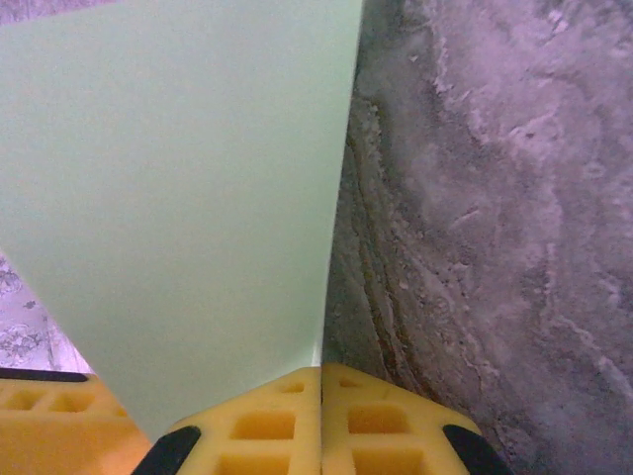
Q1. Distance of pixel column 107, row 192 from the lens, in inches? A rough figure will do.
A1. 4 in or so.

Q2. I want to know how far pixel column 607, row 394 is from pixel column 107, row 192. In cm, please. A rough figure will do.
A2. About 11 cm.

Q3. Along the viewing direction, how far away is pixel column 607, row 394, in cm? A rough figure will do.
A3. Roughly 6 cm from the viewpoint.

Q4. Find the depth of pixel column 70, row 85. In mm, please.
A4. Looks like 87 mm.

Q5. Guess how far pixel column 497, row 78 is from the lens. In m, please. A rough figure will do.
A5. Its depth is about 0.06 m.

